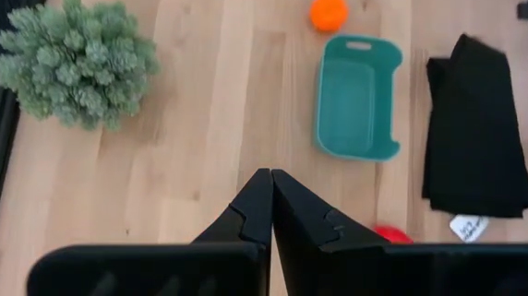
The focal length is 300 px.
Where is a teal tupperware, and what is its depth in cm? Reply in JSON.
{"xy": [361, 59], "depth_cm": 42.1}
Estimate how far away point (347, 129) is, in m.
0.418
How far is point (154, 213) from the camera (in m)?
0.390
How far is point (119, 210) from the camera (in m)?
0.389
